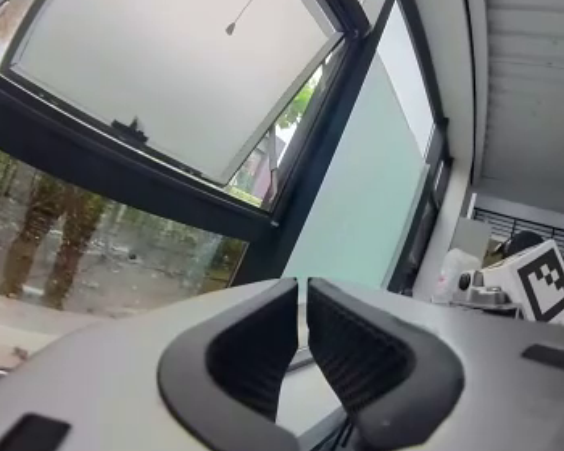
Checking the surface at (476,165) against the surface at (255,62), the one with less depth is the surface at (255,62).
The surface at (210,12) lies at roughly 528 mm from the camera.
Seen from the camera, the surface at (411,166) lies at a depth of 1731 mm.
The depth at the surface at (513,274) is 155 mm.
